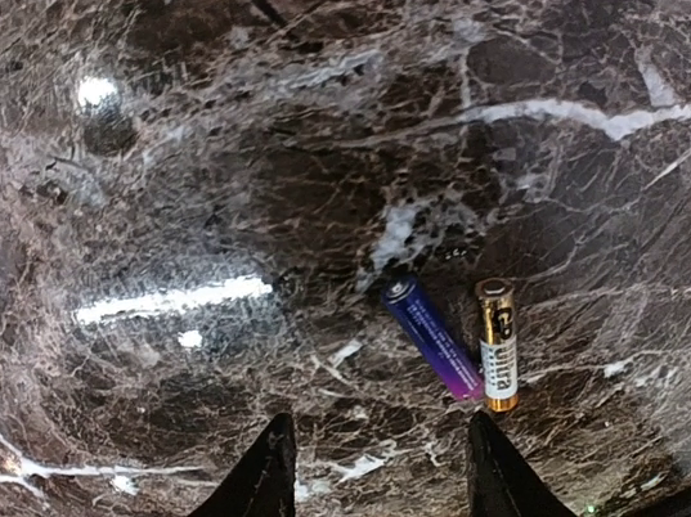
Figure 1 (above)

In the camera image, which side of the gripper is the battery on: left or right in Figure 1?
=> right
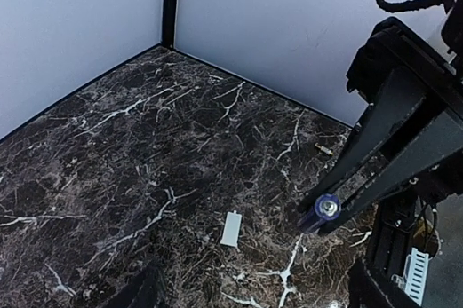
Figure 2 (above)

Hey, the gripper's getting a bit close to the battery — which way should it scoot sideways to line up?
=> right
